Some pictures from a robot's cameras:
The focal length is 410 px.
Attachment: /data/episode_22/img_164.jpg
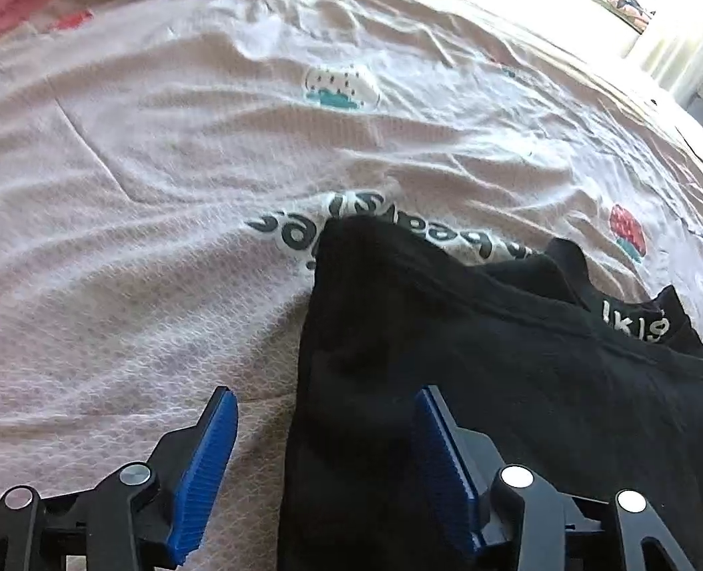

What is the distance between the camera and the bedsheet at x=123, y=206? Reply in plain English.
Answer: Looks like 7.0 inches.
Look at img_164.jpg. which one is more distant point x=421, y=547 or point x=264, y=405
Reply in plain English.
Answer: Point x=264, y=405, I'd say.
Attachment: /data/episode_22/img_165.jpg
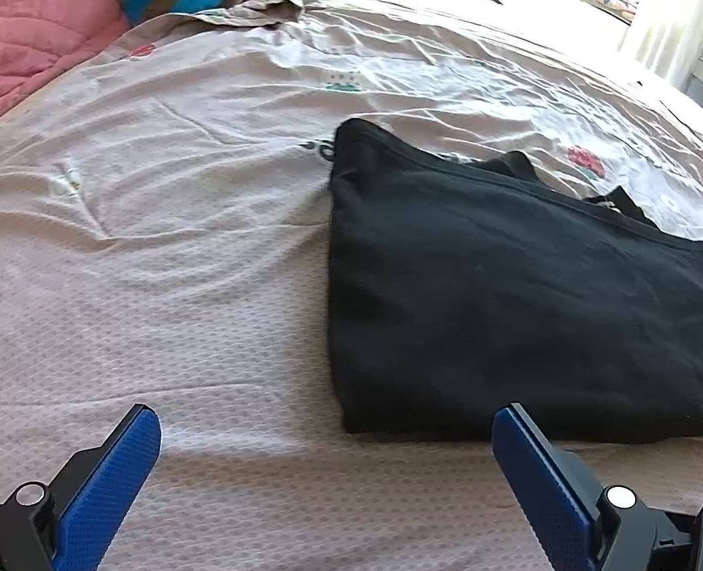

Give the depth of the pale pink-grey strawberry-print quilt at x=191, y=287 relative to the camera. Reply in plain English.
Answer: Roughly 8.1 inches from the viewpoint.
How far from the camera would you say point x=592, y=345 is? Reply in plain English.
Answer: The camera is 7.4 inches from point x=592, y=345.
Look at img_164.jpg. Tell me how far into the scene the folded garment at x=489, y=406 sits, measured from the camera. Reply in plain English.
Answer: The depth is 5.5 inches.
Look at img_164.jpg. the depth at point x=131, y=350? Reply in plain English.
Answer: Roughly 5.5 inches.
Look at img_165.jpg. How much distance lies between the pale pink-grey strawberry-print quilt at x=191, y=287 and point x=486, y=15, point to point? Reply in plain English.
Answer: 50.0 inches
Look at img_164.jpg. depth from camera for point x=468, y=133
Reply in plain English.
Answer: 12.0 inches or so.
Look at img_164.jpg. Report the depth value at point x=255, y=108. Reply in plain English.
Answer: 9.4 inches.
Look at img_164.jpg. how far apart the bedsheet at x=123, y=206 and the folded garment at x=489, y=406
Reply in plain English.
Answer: It comes to 7.4 inches.
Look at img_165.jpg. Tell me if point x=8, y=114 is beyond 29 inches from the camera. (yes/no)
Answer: no
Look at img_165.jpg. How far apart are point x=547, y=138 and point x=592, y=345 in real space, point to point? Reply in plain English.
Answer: 12.8 inches
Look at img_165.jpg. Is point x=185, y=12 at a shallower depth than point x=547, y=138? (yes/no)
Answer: no
